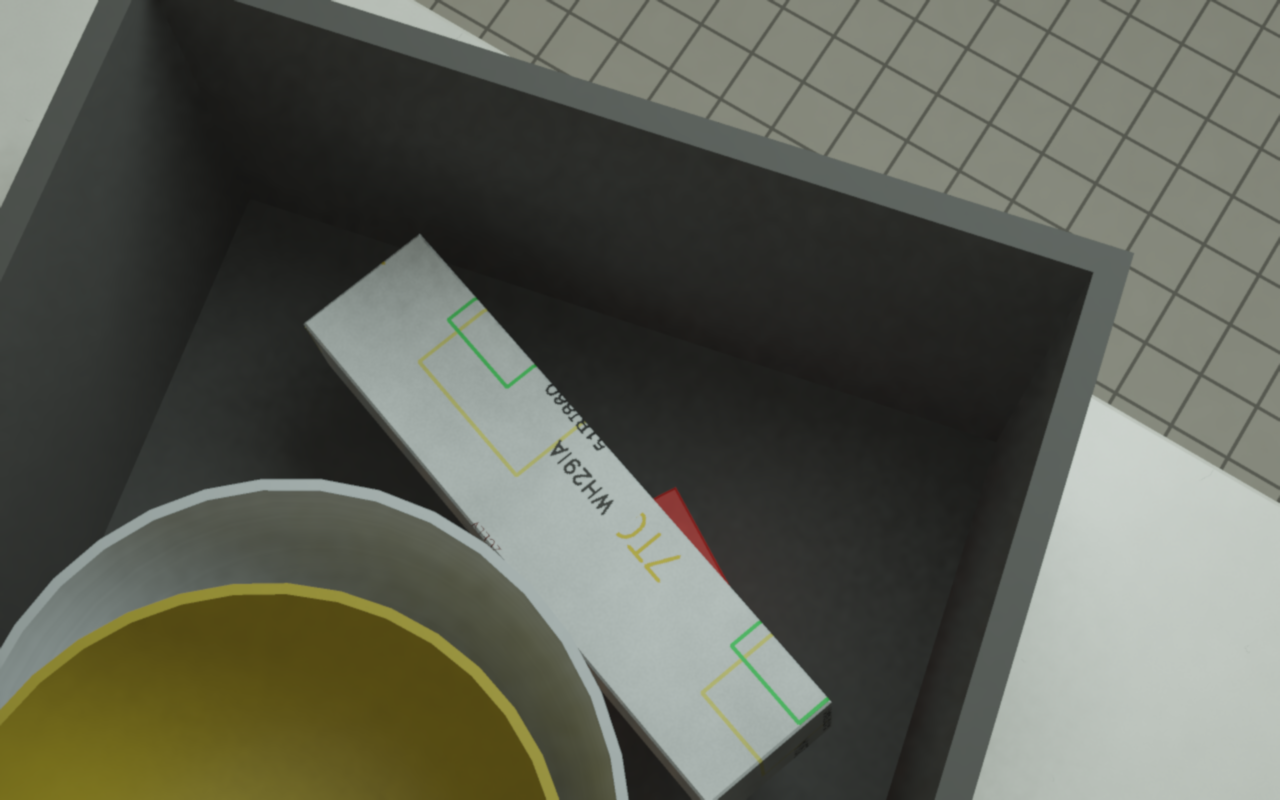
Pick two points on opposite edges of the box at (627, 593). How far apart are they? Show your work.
True size: about 20.3 cm
Endpoints: (360, 280), (778, 770)
Size in the image = sqrt((778 - 360)^2 + (770 - 280)^2) = 644 px
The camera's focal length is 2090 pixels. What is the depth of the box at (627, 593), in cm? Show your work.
Depth = focal length * true size / size in the image = 2090 * 20.3 / 644 = 65.9 cm
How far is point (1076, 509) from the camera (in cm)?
72.7
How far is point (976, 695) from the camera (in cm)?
53.8
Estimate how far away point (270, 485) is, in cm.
56.9
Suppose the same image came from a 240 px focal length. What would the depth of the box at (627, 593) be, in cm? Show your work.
Depth = focal length * true size / size in the image = 240 * 20.3 / 644 = 7.6 cm
